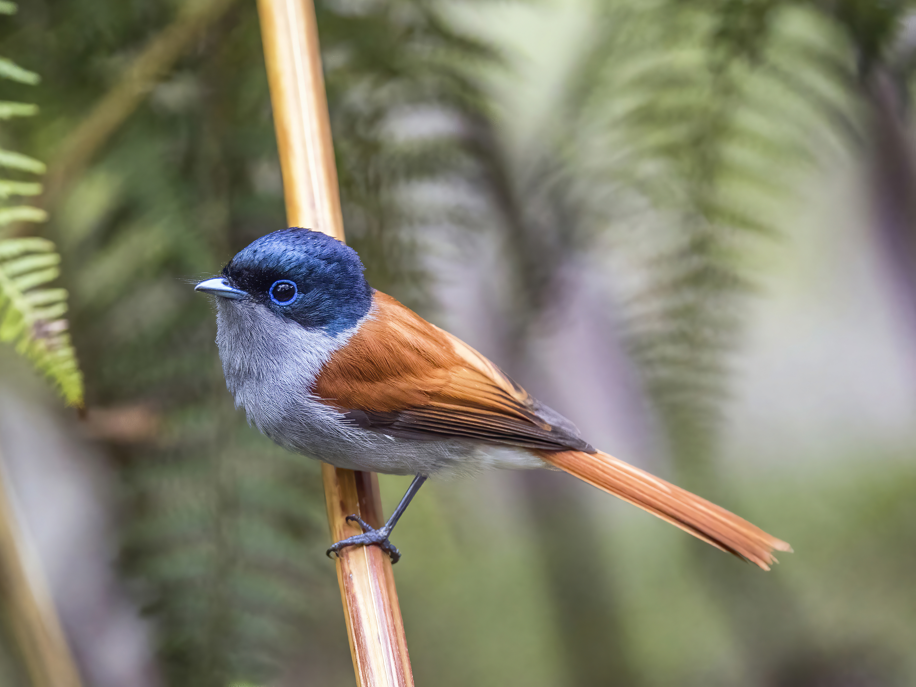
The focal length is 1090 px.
Comparing how far the point at (410, 441) and the point at (162, 469) are from the camera, the farther is the point at (162, 469).
From where the picture was taken, the bird at (403, 392) is about 25.0 cm away.
Going straight from the point at (298, 126) to the bird at (403, 392) covers 6.8 cm.
The point at (298, 126) has a depth from the camera of 25.9 cm.
From the viewpoint of this photo, the point at (678, 249) is 32.2 cm away.
